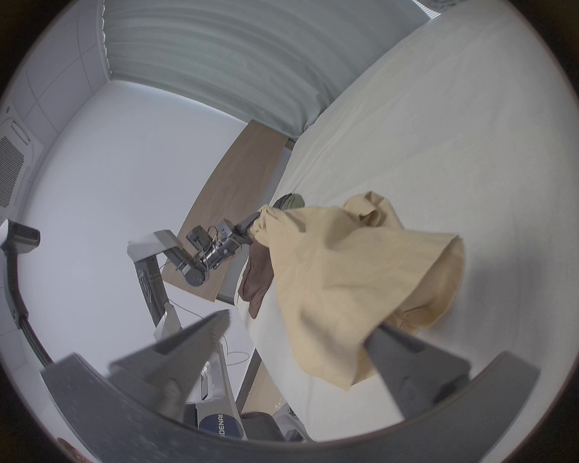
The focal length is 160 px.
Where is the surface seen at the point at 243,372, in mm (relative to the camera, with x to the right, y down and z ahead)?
(-364, 1109, 948)

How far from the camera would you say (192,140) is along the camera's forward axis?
1063 mm

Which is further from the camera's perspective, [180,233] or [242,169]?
[242,169]

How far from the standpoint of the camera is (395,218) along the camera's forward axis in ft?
0.675

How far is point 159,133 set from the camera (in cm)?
93.9

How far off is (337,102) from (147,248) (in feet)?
3.943

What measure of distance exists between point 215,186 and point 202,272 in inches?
32.08

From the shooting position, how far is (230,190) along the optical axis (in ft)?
3.490

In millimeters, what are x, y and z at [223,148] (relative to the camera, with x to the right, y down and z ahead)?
(-563, -708, 1166)

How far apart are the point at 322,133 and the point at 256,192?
24.47 inches

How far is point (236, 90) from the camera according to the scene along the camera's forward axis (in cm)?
97.6

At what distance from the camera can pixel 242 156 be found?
1.142 meters

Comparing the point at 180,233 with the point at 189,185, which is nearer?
the point at 180,233

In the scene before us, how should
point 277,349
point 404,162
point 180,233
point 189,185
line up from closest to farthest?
point 404,162
point 277,349
point 180,233
point 189,185

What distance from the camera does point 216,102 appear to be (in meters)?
1.067

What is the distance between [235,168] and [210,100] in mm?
772

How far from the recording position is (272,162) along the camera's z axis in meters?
1.231

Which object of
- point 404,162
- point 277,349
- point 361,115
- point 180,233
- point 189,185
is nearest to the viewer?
point 404,162

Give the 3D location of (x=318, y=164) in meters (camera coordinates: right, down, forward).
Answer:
(0.118, -0.269, 0.592)

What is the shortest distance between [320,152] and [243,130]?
93.7 centimetres

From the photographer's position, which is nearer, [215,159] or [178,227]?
[178,227]

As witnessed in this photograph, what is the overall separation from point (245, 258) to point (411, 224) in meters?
1.009

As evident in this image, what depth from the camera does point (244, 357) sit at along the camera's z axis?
97.1cm
